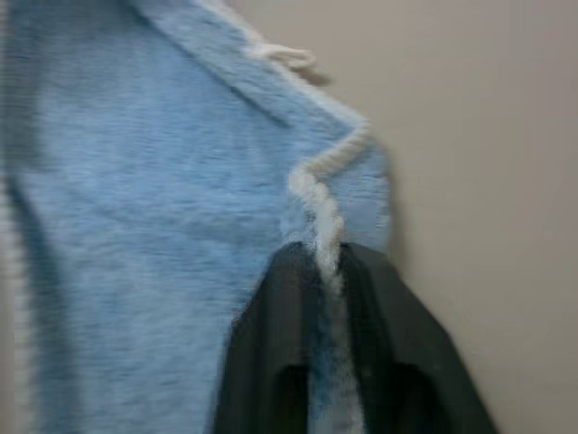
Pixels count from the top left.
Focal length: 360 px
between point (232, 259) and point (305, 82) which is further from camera point (305, 82)
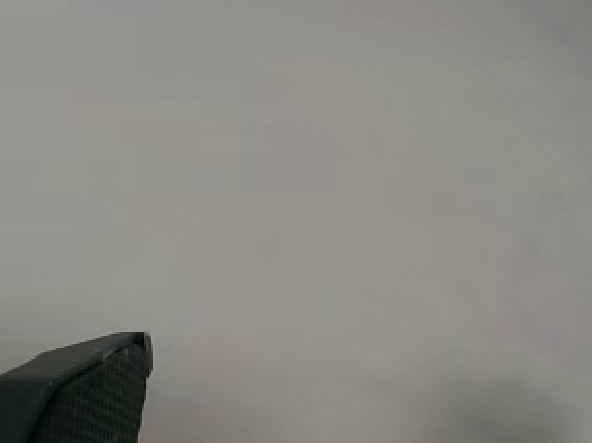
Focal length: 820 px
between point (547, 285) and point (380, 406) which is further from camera point (547, 285)
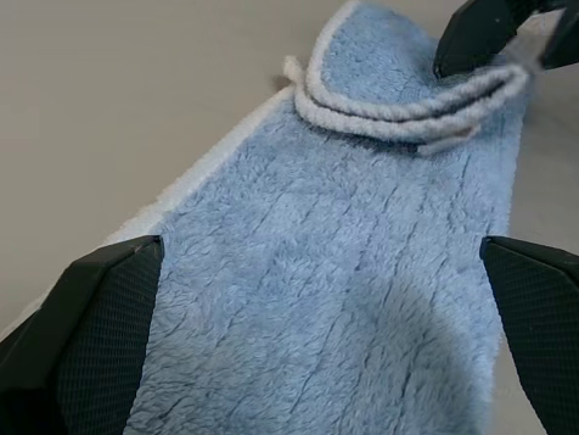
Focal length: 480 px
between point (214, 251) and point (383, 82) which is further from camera point (383, 82)
